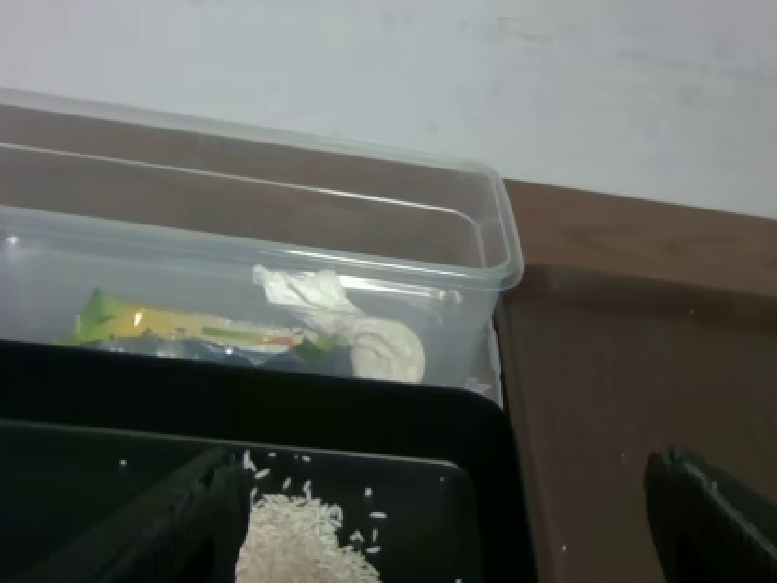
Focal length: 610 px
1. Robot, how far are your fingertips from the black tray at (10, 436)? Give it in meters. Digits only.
0.262
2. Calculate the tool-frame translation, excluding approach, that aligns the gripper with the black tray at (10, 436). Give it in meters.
left 0.193, down 0.115
